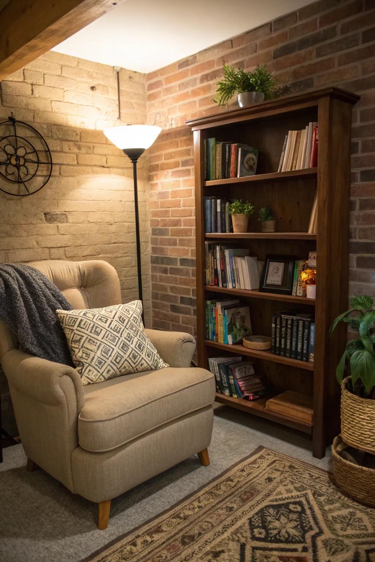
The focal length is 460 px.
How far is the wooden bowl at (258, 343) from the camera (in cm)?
278.0
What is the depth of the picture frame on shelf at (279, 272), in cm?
267.0
